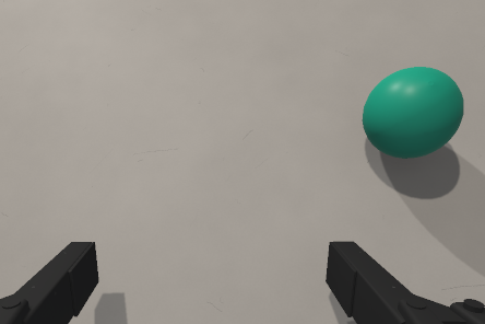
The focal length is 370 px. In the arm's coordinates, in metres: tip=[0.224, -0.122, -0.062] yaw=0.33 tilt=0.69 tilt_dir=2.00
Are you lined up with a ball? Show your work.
Ball: pixel (413, 112)
Where the gripper would land if it went straight down: (214, 271)
Offset right in the picture ≈ 0.083 m
Offset up in the picture ≈ 0.056 m
Picture right, in the arm's axes = (cos(yaw), sin(yaw)) = (cos(0.33), sin(0.33)) = (0.946, 0.324)
Picture up, in the arm's axes = (-sin(yaw), cos(yaw)) = (-0.324, 0.946)
Move = offset right × picture right + offset up × picture up = 0.083 × (0.946, 0.324) + 0.056 × (-0.324, 0.946) = (0.060, 0.080) m
Goal = tip + move = (0.224, -0.122) + (0.060, 0.080) = (0.284, -0.042) m
Length of the move = √(0.060² + 0.080²) = 0.100 m
Lined up (within 0.02 m)? 0.100 ≥ 0.02, so no
